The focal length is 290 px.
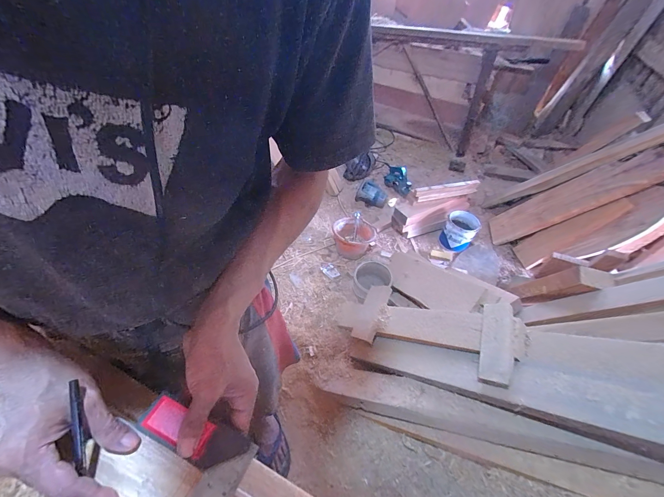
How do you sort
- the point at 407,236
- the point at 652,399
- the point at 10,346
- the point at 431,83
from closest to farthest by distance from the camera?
the point at 10,346 → the point at 652,399 → the point at 407,236 → the point at 431,83

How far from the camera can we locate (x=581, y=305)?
2.975 feet

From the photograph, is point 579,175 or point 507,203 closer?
point 579,175

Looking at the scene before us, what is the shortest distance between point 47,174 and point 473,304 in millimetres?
1197

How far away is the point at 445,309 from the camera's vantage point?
3.639 feet

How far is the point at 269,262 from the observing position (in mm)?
370

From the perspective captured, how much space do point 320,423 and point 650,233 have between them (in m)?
1.659

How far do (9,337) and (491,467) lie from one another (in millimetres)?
1026

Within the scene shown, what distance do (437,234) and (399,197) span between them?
0.418 meters

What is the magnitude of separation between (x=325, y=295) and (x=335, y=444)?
637 mm

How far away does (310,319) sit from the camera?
1.396 m

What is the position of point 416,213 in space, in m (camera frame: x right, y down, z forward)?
(0.476, -0.197, 1.657)

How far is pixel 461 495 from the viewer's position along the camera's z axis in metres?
0.788

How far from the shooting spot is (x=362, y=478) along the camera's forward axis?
3.216 ft

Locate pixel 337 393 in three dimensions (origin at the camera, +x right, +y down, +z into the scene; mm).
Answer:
(20, 556, 1123)

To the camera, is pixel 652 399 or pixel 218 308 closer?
pixel 218 308

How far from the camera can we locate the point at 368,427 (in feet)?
3.479

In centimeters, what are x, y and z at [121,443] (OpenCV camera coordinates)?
(-21.2, 19.6, 29.5)

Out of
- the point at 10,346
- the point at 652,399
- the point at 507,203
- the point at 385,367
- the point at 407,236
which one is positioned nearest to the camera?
the point at 10,346

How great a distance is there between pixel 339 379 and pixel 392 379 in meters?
0.231

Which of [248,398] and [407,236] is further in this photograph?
[407,236]

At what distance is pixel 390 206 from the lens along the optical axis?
6.793 feet

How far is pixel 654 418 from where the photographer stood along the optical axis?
0.534m
